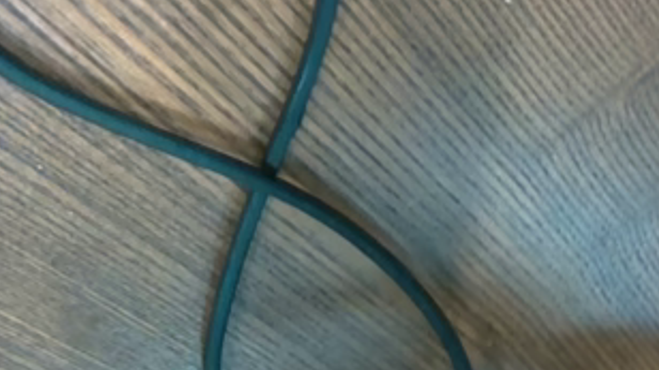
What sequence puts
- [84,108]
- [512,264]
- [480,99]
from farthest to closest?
[512,264] > [480,99] > [84,108]

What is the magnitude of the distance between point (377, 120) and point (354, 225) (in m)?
0.025

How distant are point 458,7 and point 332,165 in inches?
1.64

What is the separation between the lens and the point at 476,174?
16.1 cm

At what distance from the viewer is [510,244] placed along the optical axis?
0.567 feet

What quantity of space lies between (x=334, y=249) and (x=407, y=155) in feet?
0.091

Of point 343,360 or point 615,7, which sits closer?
point 615,7

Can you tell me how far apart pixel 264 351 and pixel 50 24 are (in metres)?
0.089

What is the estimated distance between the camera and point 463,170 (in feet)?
0.522

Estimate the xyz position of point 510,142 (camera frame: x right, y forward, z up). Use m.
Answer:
(0.041, 0.159, 0.010)

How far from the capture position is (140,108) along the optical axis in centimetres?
13.5

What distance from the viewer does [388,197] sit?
0.518 ft

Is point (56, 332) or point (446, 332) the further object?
point (446, 332)

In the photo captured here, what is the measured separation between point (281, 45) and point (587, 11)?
2.61 inches

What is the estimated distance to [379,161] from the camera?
153 millimetres

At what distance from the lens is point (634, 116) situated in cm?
16.4

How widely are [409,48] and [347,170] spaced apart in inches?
1.15

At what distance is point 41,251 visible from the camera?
0.472 ft

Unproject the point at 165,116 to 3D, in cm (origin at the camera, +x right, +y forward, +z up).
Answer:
(-3.2, 13.8, 1.3)

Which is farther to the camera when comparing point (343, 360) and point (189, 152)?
point (343, 360)

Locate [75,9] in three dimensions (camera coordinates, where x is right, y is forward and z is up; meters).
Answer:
(-0.045, 0.125, 0.031)

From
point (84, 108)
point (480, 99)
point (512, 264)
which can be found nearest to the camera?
point (84, 108)

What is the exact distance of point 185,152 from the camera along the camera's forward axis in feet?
0.459
